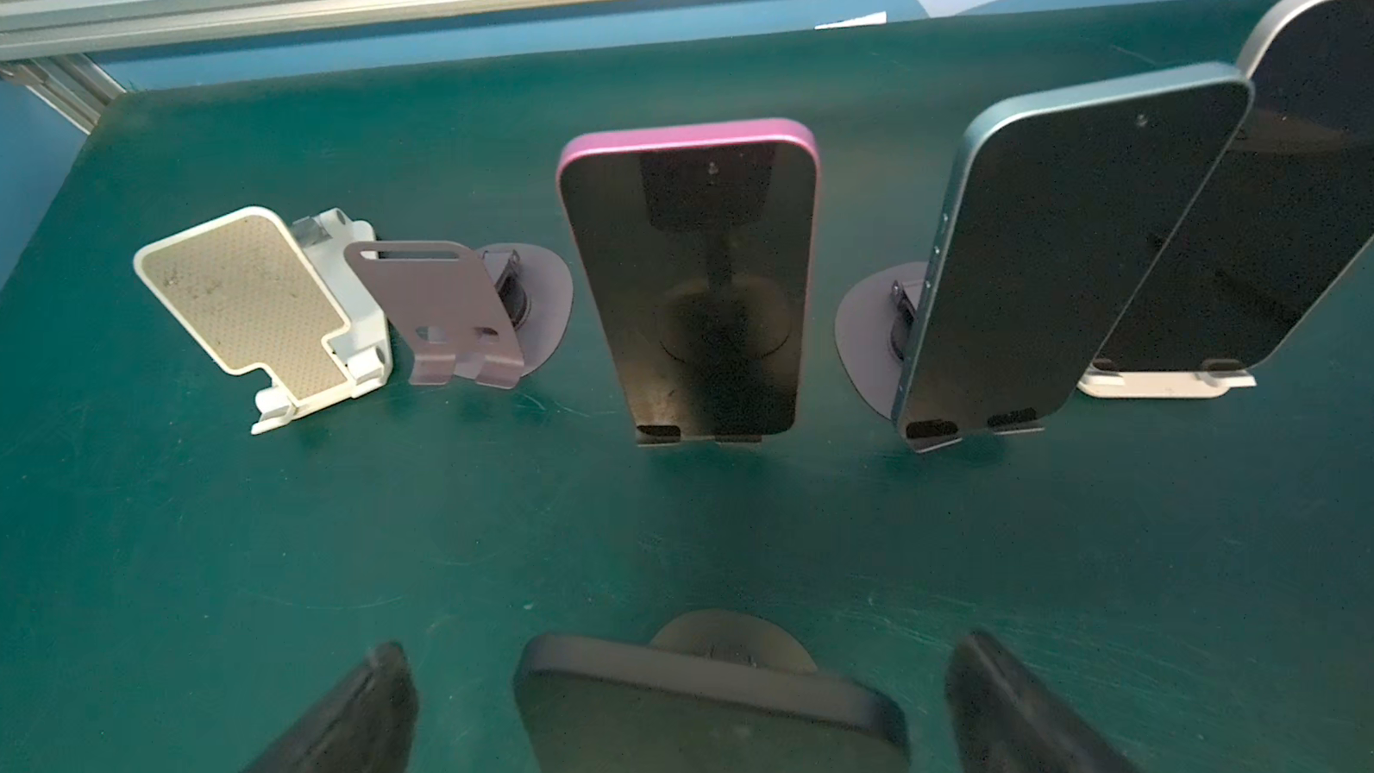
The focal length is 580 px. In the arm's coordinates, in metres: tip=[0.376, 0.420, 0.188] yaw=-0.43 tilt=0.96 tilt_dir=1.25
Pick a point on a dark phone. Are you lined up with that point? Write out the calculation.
Dark phone: pixel (711, 766)
Spot straight below the gripper: (668, 669)
Gap right in the picture ≈ 0.005 m
Gap up in the picture ≈ -0.015 m
Picture right, in the arm's axes = (cos(yaw), sin(yaw)) = (cos(-0.43), sin(-0.43)) = (0.909, -0.417)
Picture up, in the arm's axes = (-sin(yaw), cos(yaw)) = (0.417, 0.909)
Move = gap right * picture right + gap up * picture up = 0.005 * (0.909, -0.417) + (-0.015) * (0.417, 0.909) = (-0.002, -0.016) m
Target = tip + move = (0.376, 0.420) + (-0.002, -0.016) = (0.374, 0.404) m
Distance to move = sqrt((-0.002)^2 + (-0.016)^2) = 0.016 m
Lined up (within 0.02 m)? 0.016 < 0.02, so yes
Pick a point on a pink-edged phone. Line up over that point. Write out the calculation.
Pink-edged phone: pixel (683, 300)
Spot straight below the gripper: (668, 669)
Gap right in the picture ≈ -0.002 m
Gap up in the picture ≈ 0.099 m
Picture right, in the arm's axes = (cos(yaw), sin(yaw)) = (cos(-0.43), sin(-0.43)) = (0.909, -0.417)
Picture up, in the arm's axes = (-sin(yaw), cos(yaw)) = (0.417, 0.909)
Move = gap right * picture right + gap up * picture up = -0.002 * (0.909, -0.417) + 0.099 * (0.417, 0.909) = (0.039, 0.091) m
Target = tip + move = (0.376, 0.420) + (0.039, 0.091) = (0.415, 0.511) m
Distance to move = sqrt(0.039^2 + 0.091^2) = 0.099 m
Lined up to begin with (within 0.02 m)? 0.099 >= 0.02, so no
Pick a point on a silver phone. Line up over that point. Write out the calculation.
Silver phone: pixel (1360, 175)
Spot straight below the gripper: (668, 669)
Gap right in the picture ≈ 0.219 m
Gap up in the picture ≈ 0.131 m
Picture right, in the arm's axes = (cos(yaw), sin(yaw)) = (cos(-0.43), sin(-0.43)) = (0.909, -0.417)
Picture up, in the arm's axes = (-sin(yaw), cos(yaw)) = (0.417, 0.909)
Move = gap right * picture right + gap up * picture up = 0.219 * (0.909, -0.417) + 0.131 * (0.417, 0.909) = (0.254, 0.028) m
Target = tip + move = (0.376, 0.420) + (0.254, 0.028) = (0.630, 0.448) m
Distance to move = sqrt(0.254^2 + 0.028^2) = 0.256 m
Lined up to begin with (within 0.02 m)? 0.256 >= 0.02, so no
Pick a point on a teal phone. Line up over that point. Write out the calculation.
Teal phone: pixel (1064, 266)
Spot straight below the gripper: (668, 669)
Gap right in the picture ≈ 0.117 m
Gap up in the picture ≈ 0.103 m
Picture right, in the arm's axes = (cos(yaw), sin(yaw)) = (cos(-0.43), sin(-0.43)) = (0.909, -0.417)
Picture up, in the arm's axes = (-sin(yaw), cos(yaw)) = (0.417, 0.909)
Move = gap right * picture right + gap up * picture up = 0.117 * (0.909, -0.417) + 0.103 * (0.417, 0.909) = (0.149, 0.045) m
Target = tip + move = (0.376, 0.420) + (0.149, 0.045) = (0.525, 0.465) m
Distance to move = sqrt(0.149^2 + 0.045^2) = 0.156 m
Lined up to begin with (within 0.02 m)? 0.156 >= 0.02, so no
